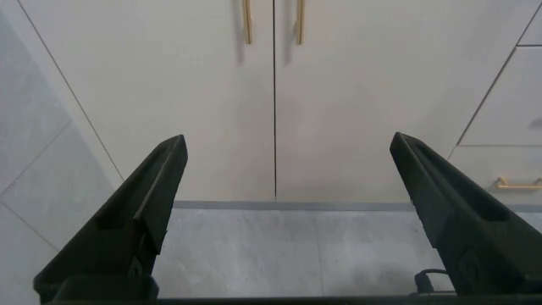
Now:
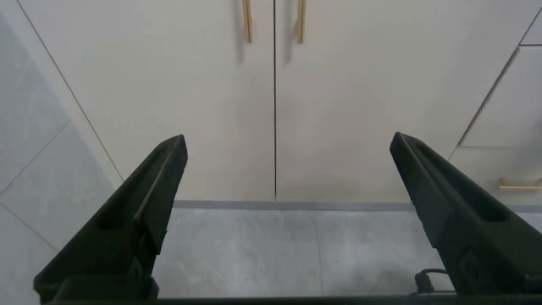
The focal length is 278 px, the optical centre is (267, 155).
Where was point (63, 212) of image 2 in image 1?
[63, 212]
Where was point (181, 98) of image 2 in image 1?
[181, 99]
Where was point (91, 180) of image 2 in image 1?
[91, 180]
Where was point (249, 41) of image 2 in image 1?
[249, 43]
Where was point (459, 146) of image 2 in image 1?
[458, 145]
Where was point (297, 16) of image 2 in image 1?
[296, 17]
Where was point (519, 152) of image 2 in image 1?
[518, 151]
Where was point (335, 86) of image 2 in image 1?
[334, 87]
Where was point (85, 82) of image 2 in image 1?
[86, 83]
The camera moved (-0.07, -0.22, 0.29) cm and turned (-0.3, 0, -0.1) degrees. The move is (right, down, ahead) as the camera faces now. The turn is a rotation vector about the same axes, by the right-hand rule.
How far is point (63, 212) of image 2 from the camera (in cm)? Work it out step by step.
Same point in image 1: (63, 212)
Lens distortion: small
Without the rotation = (63, 212) rotated by (0.3, 0, 0.1) degrees = (63, 210)
Shift in y = 210 - 212 = -2 px, too small to triangulate
Depth ≈ 59.0 cm
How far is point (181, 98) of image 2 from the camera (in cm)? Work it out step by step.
Same point in image 1: (181, 99)
Lens distortion: small
Without the rotation = (181, 99) rotated by (0.3, 0, 0.1) degrees = (181, 97)
Shift in y = 97 - 98 = -1 px, too small to triangulate
Depth ≈ 55.2 cm
